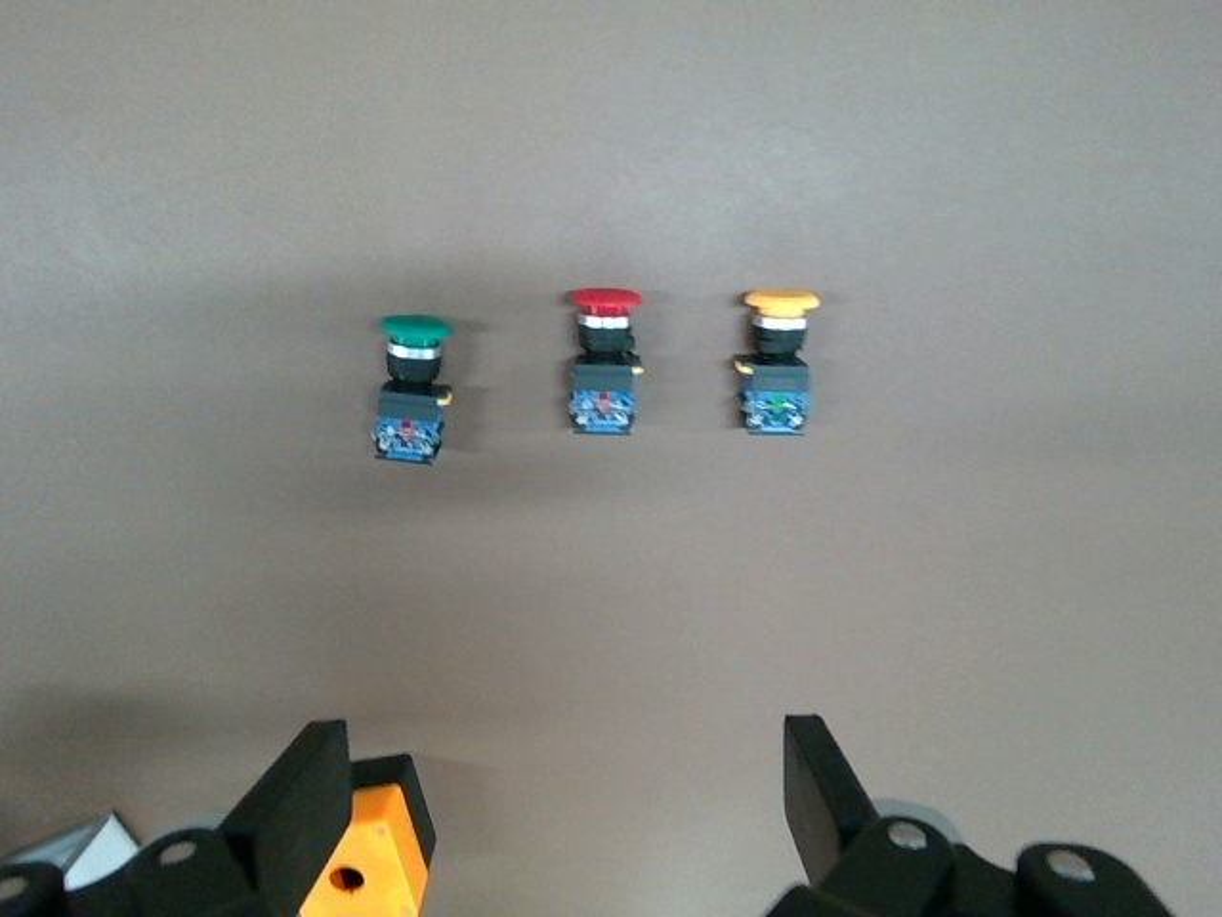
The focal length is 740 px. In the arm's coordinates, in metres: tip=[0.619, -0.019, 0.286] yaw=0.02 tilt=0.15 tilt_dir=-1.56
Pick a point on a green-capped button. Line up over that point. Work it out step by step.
Green-capped button: at (405, 329)
Spot straight below the gripper: (592, 433)
Offset right in the picture ≈ -0.096 m
Offset up in the picture ≈ 0.066 m
Picture right, in the arm's axes = (cos(yaw), sin(yaw)) = (cos(0.02), sin(0.02)) = (1.000, 0.020)
Picture up, in the arm's axes = (-sin(yaw), cos(yaw)) = (-0.020, 1.000)
Move = offset right * picture right + offset up * picture up = -0.096 * (1.000, 0.020) + 0.066 * (-0.020, 1.000) = (-0.097, 0.064) m
Goal = tip + move = (0.619, -0.019) + (-0.097, 0.064) = (0.522, 0.045) m
Distance to move = sqrt((-0.097)^2 + 0.064^2) = 0.116 m
Lined up before moving (within 0.02 m)? 0.116 >= 0.02, so no
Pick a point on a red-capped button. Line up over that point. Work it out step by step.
Red-capped button: at (600, 300)
Spot straight below the gripper: (592, 433)
Offset right in the picture ≈ 0.007 m
Offset up in the picture ≈ 0.079 m
Picture right, in the arm's axes = (cos(yaw), sin(yaw)) = (cos(0.02), sin(0.02)) = (1.000, 0.020)
Picture up, in the arm's axes = (-sin(yaw), cos(yaw)) = (-0.020, 1.000)
Move = offset right * picture right + offset up * picture up = 0.007 * (1.000, 0.020) + 0.079 * (-0.020, 1.000) = (0.005, 0.079) m
Goal = tip + move = (0.619, -0.019) + (0.005, 0.079) = (0.624, 0.060) m
Distance to move = sqrt(0.005^2 + 0.079^2) = 0.079 m
Lined up before moving (within 0.02 m)? 0.079 >= 0.02, so no
